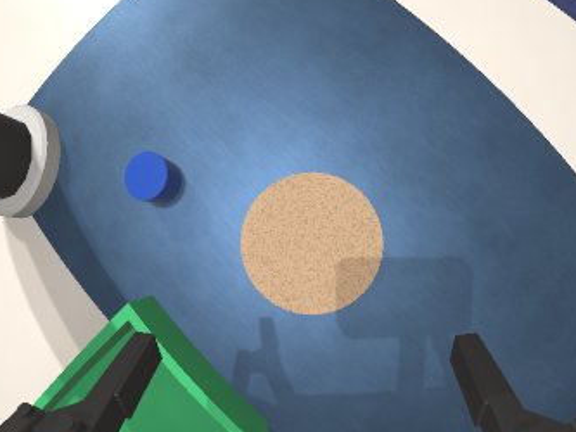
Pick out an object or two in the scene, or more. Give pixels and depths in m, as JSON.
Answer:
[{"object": "tray", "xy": [160, 420], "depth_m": 0.222}, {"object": "cylinder", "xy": [153, 178], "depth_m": 0.211}, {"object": "coaster", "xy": [312, 242], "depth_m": 0.221}]

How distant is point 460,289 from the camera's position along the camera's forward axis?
0.215m

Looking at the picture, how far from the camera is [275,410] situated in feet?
0.719

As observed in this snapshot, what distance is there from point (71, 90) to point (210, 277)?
7.49 inches

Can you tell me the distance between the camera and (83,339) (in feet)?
0.776

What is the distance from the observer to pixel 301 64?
23.4 centimetres

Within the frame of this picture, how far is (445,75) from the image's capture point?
0.739 feet

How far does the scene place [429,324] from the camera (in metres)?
0.215

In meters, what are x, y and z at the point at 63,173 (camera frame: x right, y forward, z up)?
(-0.175, 0.244, 0.031)

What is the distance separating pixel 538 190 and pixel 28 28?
47.4 cm

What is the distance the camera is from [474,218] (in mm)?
217

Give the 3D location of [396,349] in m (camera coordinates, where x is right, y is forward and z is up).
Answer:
(0.068, 0.215, -0.087)

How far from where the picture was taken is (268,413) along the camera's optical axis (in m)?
0.219
